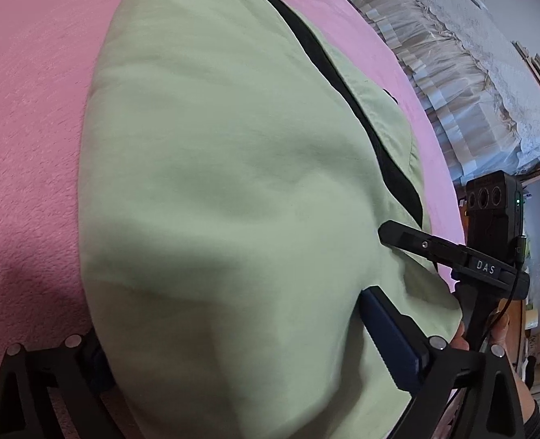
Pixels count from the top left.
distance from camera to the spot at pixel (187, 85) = 7.6 cm
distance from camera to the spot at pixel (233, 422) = 6.3 cm
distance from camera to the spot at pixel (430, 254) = 14.8 cm
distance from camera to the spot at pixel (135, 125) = 6.6 cm
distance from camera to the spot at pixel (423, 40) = 79.6 cm
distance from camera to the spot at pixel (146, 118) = 6.8 cm
